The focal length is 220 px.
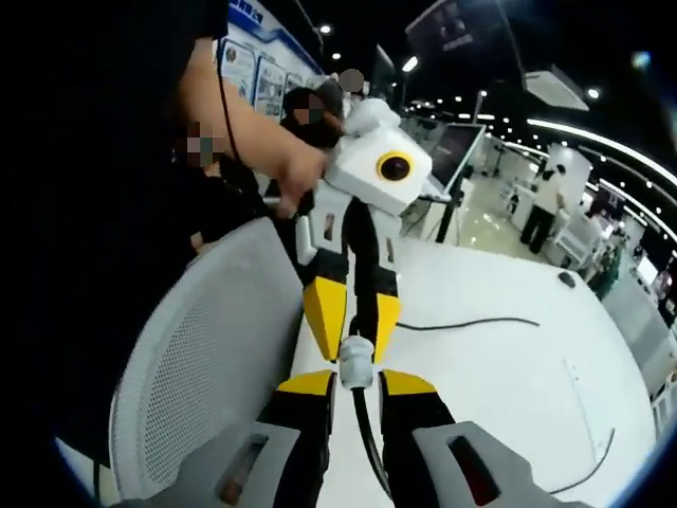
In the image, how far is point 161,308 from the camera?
0.162m

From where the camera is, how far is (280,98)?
231.8 centimetres

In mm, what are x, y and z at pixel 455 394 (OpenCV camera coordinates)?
(161, 198, 268)

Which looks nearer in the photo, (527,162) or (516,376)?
(516,376)

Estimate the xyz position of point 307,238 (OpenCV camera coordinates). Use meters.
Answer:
(-0.027, -0.016, 0.145)

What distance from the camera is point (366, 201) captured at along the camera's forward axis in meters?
0.176

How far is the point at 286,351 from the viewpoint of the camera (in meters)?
0.322

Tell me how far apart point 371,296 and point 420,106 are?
20.514ft

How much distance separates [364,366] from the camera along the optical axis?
112 mm

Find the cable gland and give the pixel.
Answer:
[357, 362]

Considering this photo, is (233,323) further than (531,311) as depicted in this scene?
No

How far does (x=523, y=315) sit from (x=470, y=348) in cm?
22.4

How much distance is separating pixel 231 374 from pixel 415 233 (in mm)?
2067

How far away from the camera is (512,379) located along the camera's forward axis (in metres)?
0.280

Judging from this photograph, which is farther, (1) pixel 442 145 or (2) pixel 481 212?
(2) pixel 481 212

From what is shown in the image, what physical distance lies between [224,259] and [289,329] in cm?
15.8

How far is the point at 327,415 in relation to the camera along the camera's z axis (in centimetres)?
6.6

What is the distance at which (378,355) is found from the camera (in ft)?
0.443
